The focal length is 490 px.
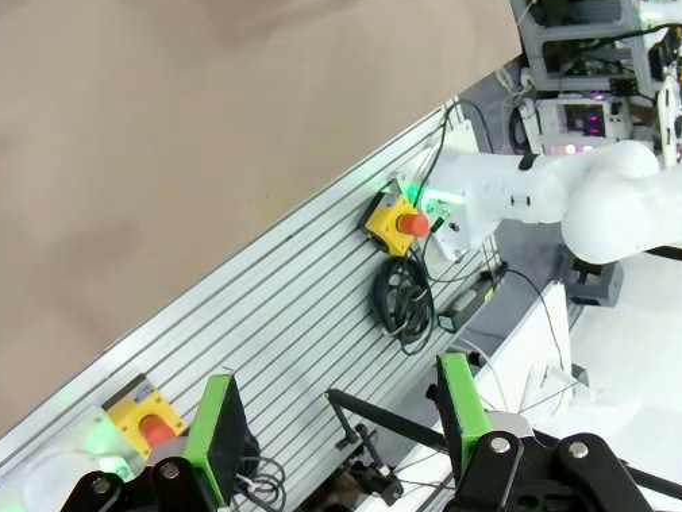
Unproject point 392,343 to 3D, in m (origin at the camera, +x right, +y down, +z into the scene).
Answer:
(0.097, 0.166, 0.913)

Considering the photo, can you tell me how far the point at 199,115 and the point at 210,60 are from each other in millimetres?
58

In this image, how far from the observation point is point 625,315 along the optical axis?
2.754 meters

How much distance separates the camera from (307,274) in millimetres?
756

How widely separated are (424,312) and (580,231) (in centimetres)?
35.5

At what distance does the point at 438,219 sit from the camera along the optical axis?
2.876 ft

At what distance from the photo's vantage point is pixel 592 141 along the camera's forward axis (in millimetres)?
2584

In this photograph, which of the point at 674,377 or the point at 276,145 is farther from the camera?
the point at 674,377

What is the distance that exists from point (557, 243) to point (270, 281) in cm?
287.5

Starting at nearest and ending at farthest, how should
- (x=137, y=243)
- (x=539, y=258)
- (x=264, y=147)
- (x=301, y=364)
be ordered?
(x=137, y=243) < (x=264, y=147) < (x=301, y=364) < (x=539, y=258)

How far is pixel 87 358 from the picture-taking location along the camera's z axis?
1.382 ft

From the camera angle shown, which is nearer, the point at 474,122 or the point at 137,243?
the point at 137,243

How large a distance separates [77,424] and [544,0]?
270.3cm

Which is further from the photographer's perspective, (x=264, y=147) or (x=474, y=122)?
(x=474, y=122)

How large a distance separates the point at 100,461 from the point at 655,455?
205.5 cm

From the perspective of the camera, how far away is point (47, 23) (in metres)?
0.341

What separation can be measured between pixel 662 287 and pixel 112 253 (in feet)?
10.879

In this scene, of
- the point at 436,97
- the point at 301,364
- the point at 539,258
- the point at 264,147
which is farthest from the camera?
the point at 539,258

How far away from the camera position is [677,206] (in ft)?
1.745

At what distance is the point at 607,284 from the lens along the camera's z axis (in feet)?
9.970

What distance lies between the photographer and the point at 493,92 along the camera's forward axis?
2321 mm

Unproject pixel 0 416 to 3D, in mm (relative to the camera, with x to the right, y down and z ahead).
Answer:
(-320, 153, 367)

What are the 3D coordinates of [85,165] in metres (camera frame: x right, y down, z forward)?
(-0.228, -0.081, 0.393)
